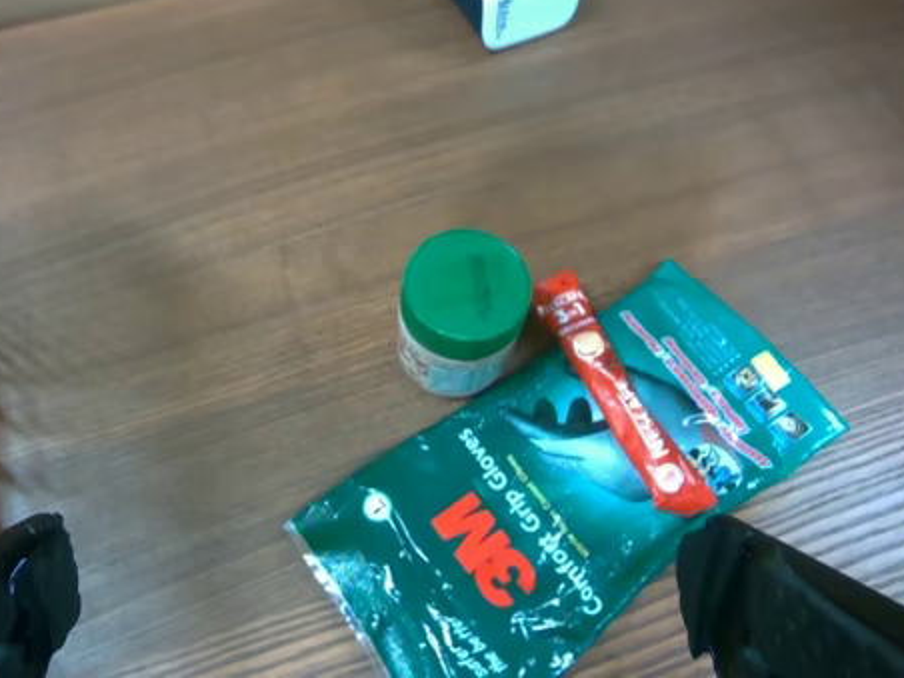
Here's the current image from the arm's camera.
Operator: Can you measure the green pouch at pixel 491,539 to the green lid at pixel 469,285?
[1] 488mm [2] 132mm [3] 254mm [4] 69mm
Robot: 2
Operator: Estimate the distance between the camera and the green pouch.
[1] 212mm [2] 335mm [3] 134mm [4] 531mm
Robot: 2
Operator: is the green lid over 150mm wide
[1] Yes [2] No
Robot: 2
